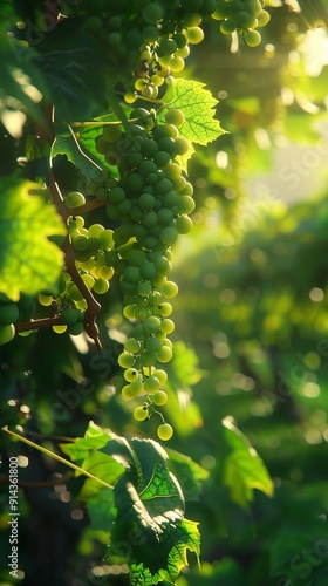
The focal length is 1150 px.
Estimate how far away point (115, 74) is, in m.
0.73
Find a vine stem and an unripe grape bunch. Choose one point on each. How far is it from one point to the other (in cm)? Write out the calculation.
Vine stem: pixel (74, 270), depth ≈ 77.9 cm
Unripe grape bunch: pixel (145, 242), depth ≈ 79.5 cm
Offset in the image plane ≈ 5.2 cm
Depth offset = 79.5 - 77.9 = 1.6 cm
Total distance = sqrt(offset in the image plane^2 + depth offset^2) = sqrt(5.2^2 + 1.6^2) = 5.4 cm
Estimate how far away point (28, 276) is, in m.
0.64
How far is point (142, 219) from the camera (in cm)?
79.4
